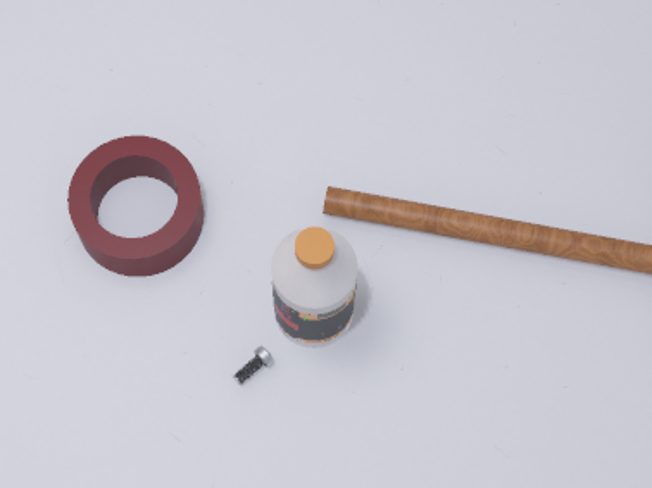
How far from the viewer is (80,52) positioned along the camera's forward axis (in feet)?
4.188

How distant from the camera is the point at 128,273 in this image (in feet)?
3.919

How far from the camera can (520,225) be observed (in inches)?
47.18

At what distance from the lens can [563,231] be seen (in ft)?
3.928

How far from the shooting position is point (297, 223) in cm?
122.2

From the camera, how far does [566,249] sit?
1.193m

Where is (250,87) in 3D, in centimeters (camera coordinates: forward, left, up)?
(126.7, 6.9, 14.4)

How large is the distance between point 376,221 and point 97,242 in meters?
0.242

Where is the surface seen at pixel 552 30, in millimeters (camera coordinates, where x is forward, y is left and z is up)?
(1289, -208, 197)

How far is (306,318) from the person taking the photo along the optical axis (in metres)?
1.102

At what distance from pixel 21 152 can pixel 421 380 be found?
0.413m

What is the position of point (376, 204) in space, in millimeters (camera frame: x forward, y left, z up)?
(1202, -44, 34)

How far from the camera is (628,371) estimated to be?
1181mm

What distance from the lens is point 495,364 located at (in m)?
1.181
